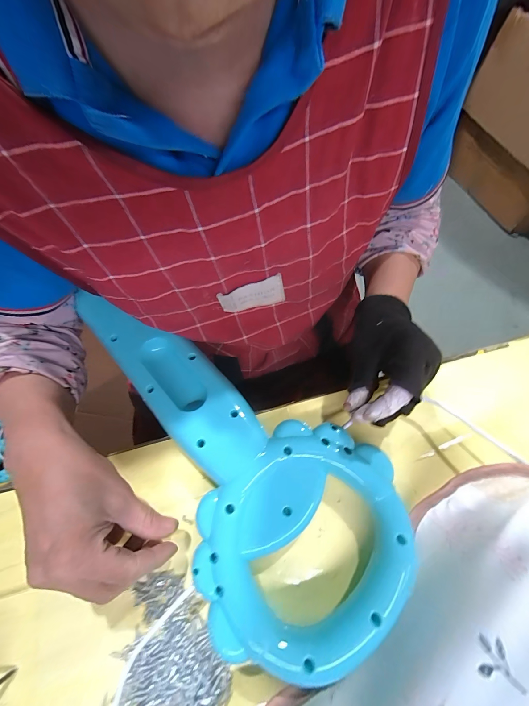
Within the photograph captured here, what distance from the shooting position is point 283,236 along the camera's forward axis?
22.8cm

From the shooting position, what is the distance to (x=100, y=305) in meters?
0.304

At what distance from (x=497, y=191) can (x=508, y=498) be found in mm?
1542

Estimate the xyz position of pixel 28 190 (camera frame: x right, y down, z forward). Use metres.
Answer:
(-0.141, -0.097, 0.165)

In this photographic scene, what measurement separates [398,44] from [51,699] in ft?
1.689

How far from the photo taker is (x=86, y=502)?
0.628ft

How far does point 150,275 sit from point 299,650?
29.8cm

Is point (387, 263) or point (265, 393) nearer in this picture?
point (387, 263)

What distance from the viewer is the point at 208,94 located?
154 mm

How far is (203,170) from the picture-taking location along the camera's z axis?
179 mm

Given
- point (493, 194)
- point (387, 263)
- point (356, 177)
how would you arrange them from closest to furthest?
point (356, 177) < point (387, 263) < point (493, 194)

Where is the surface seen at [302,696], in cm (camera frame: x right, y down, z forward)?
(2.7, 24.4, 19.5)

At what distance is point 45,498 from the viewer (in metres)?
0.188

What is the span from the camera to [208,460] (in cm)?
24.9

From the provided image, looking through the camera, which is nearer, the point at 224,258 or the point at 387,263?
the point at 224,258

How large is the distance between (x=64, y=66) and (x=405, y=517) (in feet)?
1.148

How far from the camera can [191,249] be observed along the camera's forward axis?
8.30 inches

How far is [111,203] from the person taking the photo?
0.578 ft

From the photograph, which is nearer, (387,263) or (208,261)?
(208,261)

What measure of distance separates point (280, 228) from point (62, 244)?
0.524ft

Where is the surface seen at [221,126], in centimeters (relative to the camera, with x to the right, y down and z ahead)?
(-2.6, -13.7, 16.6)

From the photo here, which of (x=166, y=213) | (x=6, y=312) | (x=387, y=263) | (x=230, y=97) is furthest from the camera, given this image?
(x=387, y=263)

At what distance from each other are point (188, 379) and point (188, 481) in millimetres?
100
